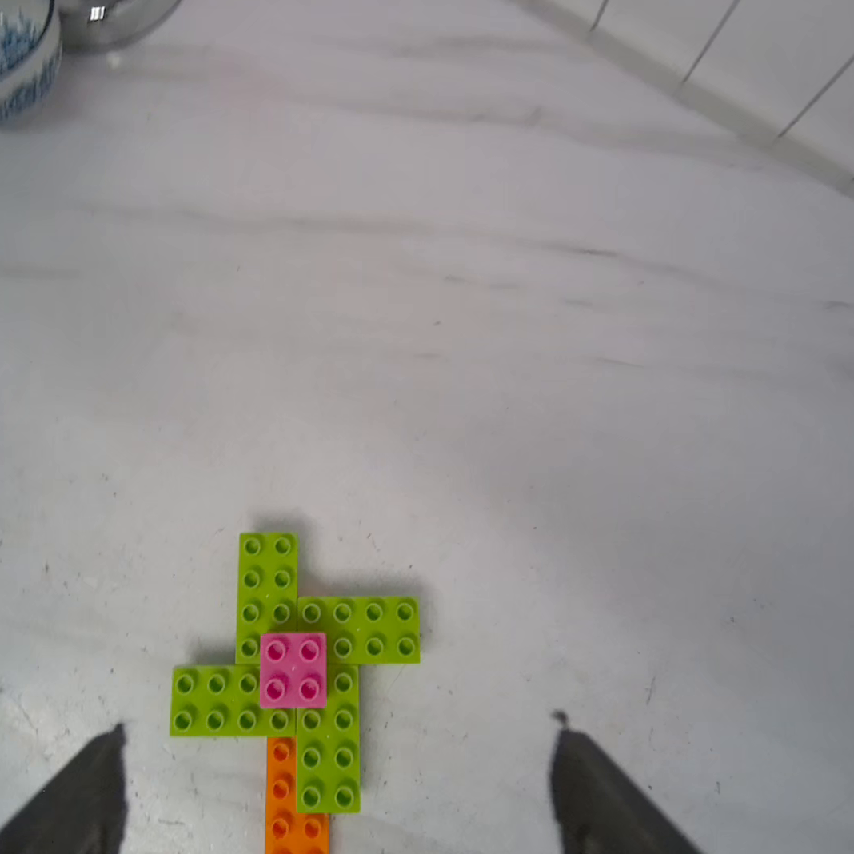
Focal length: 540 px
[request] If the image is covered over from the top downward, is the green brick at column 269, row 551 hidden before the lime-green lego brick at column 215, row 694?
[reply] yes
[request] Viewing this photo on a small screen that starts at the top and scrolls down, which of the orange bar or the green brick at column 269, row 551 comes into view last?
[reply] the orange bar
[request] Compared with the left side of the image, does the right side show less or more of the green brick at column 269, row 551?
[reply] less
